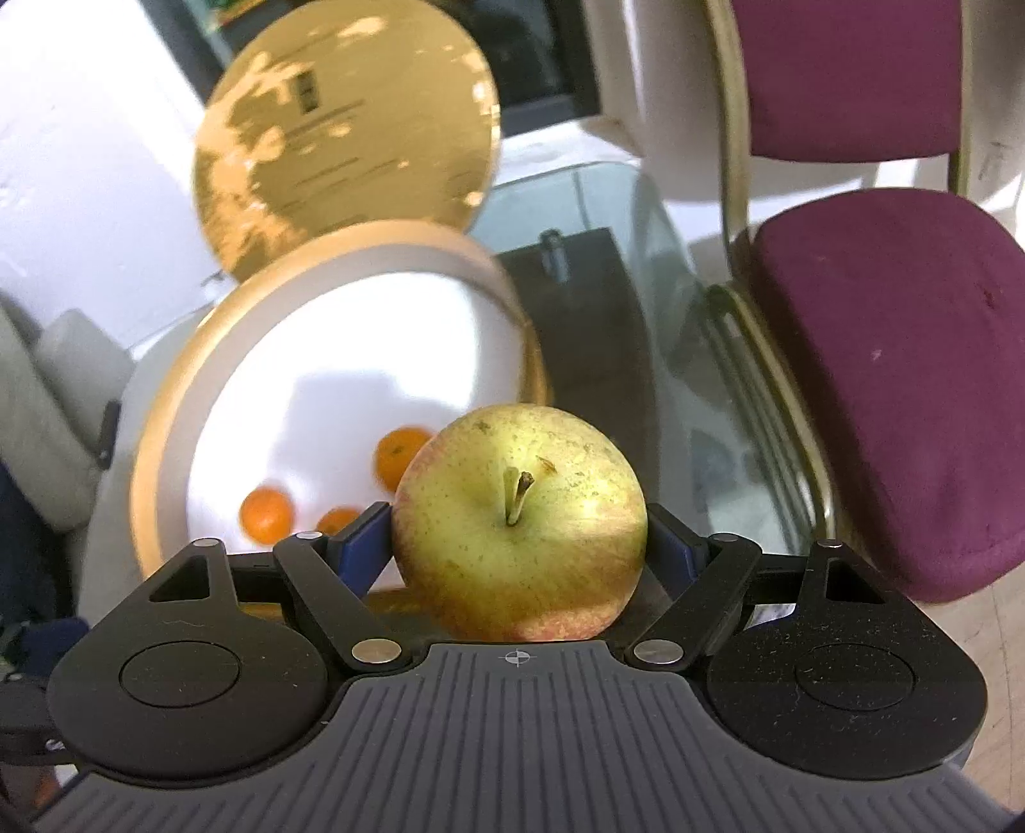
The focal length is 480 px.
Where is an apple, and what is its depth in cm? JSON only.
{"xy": [521, 516], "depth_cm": 11.1}
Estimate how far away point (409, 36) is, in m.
0.348
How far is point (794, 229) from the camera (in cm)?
37.2
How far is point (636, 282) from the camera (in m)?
0.422
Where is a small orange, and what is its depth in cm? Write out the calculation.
Pixel: (393, 455)
Edge pixels: (378, 478), (414, 426)
Apparent size = √((414 − 378)² + (478 − 426)²) = 63 px
True size ≈ 4.0 cm
Depth = focal length × true size ÷ apparent size = 480 × 4.0 ÷ 63 = 30.5 cm
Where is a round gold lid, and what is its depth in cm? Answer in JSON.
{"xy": [357, 111], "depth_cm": 38.0}
